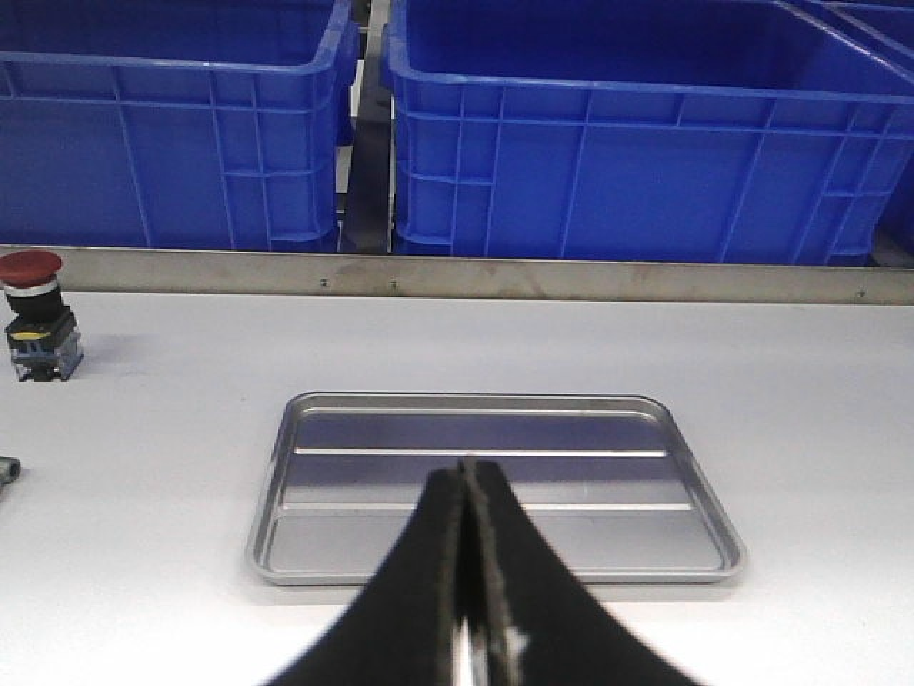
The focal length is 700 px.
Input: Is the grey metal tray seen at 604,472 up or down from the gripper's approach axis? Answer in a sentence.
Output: You'd move down.
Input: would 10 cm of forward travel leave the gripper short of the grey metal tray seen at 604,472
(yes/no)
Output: yes
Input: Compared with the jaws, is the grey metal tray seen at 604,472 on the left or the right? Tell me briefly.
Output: Right, that's it.
